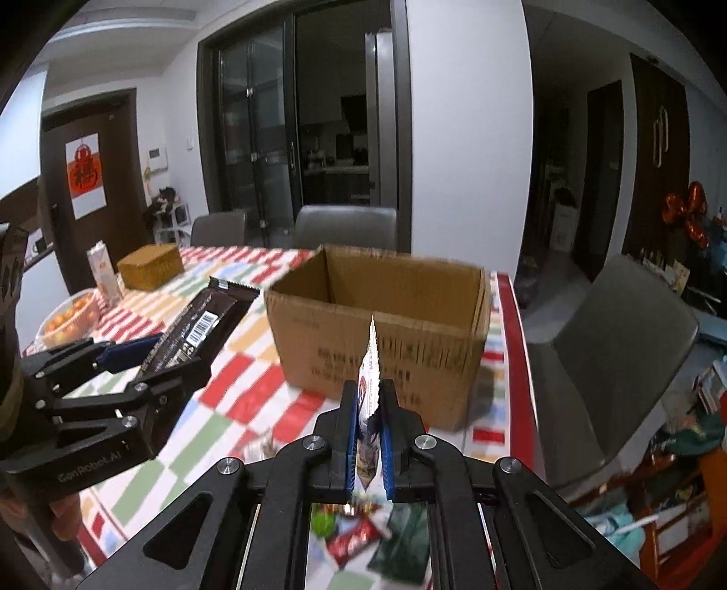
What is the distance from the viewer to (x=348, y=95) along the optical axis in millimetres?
2798

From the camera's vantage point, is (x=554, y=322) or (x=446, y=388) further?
(x=554, y=322)

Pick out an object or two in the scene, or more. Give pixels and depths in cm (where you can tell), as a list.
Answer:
- box (386, 326): 24.0 cm
- fruit bowl (68, 317)

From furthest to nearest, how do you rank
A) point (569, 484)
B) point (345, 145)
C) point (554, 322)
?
point (345, 145) > point (554, 322) > point (569, 484)

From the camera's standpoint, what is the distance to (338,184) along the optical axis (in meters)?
3.39

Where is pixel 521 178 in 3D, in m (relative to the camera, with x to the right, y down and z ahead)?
(0.739, -0.643, 1.086)

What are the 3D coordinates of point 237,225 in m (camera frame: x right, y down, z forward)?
(-0.485, -0.325, 0.929)

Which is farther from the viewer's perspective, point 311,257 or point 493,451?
point 311,257

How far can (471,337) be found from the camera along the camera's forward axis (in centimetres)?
21.5

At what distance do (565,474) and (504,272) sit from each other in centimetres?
116.1

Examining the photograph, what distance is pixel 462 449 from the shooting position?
0.910 ft

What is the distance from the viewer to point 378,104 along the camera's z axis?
4.237 feet

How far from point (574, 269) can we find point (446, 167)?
224.9 cm

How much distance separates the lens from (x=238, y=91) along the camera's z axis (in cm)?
134.0

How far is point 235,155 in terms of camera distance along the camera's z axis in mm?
1642

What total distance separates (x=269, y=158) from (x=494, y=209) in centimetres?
142.9

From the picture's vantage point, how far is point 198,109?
1.37 metres

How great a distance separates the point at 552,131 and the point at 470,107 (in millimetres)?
2916
